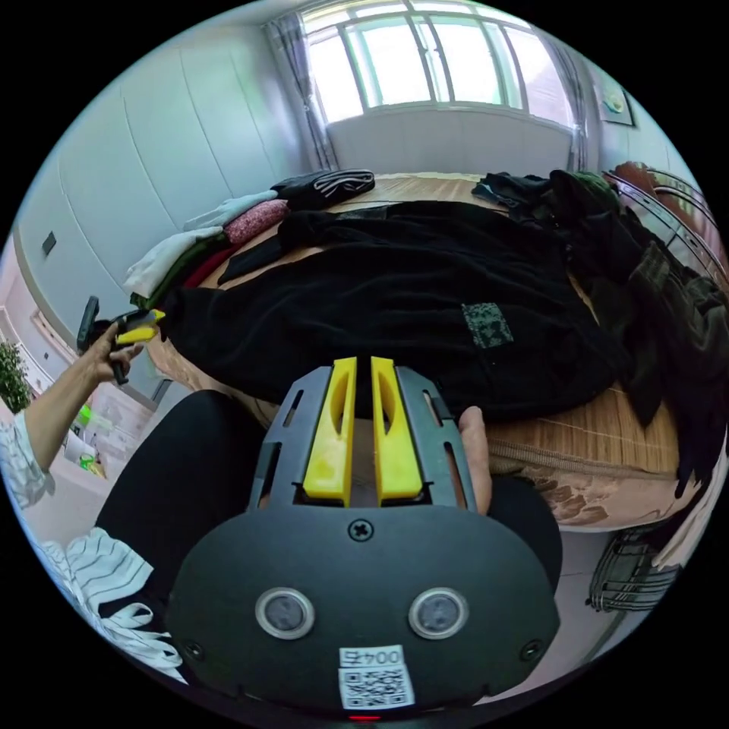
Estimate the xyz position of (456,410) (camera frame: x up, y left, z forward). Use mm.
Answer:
(-42, -95, 214)

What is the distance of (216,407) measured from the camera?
30.2 cm

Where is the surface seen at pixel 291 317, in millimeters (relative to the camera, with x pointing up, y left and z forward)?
(94, 133, 356)

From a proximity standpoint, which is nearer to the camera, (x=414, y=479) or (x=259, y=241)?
(x=414, y=479)

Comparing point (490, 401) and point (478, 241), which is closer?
point (490, 401)

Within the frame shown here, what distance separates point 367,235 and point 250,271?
37.9cm

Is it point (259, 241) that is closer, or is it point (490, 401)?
point (490, 401)

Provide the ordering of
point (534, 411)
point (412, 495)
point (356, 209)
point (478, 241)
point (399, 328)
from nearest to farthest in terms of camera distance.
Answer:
point (412, 495) → point (534, 411) → point (399, 328) → point (478, 241) → point (356, 209)

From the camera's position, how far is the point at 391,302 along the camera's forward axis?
33.1 cm

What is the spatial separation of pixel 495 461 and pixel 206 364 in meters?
0.495

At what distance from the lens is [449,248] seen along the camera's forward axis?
1.317 ft

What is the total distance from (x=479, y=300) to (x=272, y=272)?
0.468 metres

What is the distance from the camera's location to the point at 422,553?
0.130 feet

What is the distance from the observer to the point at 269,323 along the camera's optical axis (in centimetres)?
36.3

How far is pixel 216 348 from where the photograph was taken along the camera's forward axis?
0.365 meters

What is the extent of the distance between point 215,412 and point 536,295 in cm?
56.8

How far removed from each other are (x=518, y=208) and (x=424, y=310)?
0.726 metres

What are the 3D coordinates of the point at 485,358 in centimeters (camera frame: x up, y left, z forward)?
(1.6, -14.8, 24.0)

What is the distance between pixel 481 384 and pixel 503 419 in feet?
0.156

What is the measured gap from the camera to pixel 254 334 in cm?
35.8

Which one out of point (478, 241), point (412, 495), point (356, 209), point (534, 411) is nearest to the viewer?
point (412, 495)

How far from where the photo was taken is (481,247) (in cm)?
39.6

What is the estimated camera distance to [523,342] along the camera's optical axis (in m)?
0.233
